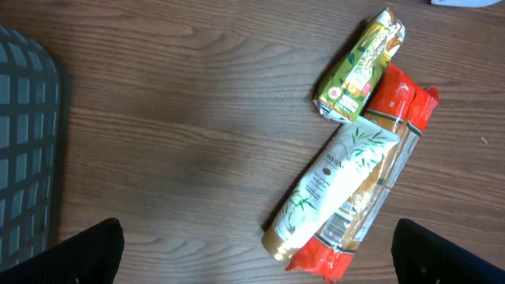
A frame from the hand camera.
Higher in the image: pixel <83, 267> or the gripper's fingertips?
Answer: In the image, the gripper's fingertips appear higher than pixel <83, 267>.
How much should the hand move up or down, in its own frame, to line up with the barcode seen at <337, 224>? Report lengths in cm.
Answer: In the tool frame, the vertical correction needed to align with the barcode seen at <337, 224> is 16.6 cm down.
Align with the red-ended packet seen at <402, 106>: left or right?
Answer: Right, no doubt.
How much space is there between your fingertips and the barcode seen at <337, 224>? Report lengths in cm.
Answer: I estimate 26.6 cm.
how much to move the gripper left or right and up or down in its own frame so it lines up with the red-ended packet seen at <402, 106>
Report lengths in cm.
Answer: Move the gripper 18.1 cm to the right and 2.4 cm down.
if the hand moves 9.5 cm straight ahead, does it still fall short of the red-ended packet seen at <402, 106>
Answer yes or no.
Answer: yes
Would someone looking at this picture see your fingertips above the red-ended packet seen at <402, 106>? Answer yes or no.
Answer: No.
